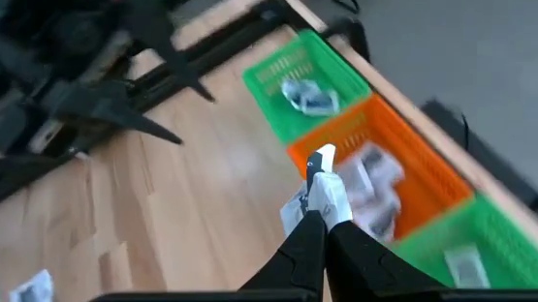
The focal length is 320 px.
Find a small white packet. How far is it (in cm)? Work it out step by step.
Position in the image: (463, 261)
Edge pixels: (451, 274), (482, 264)
Size in pixels = sqrt((482 - 451)^2 + (274 - 264)^2) = 33 px
True size ≈ 2.7 cm
Depth = focal length * true size / size in pixels = 320 * 2.7 / 33 = 26.2 cm
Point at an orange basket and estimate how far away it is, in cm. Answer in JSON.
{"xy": [431, 189], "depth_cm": 30.5}
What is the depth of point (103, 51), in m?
0.222
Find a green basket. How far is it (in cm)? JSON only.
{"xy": [304, 60], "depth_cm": 44.1}
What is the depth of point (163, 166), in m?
0.461
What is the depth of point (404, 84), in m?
1.464
